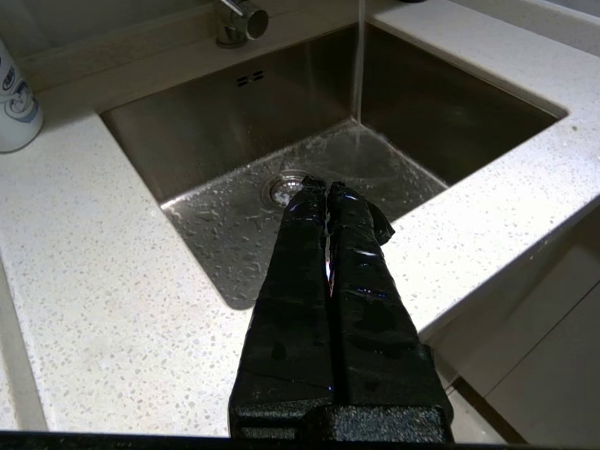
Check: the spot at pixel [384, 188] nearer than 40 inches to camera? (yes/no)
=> Yes.
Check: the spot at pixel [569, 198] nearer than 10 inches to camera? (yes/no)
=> No.
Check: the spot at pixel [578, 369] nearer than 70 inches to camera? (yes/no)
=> Yes.
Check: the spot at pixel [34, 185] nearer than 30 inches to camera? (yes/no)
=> Yes.
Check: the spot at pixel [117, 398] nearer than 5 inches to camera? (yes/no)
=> No.
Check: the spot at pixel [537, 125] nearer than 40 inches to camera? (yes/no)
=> Yes.
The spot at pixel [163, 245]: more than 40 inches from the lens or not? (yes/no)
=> No.
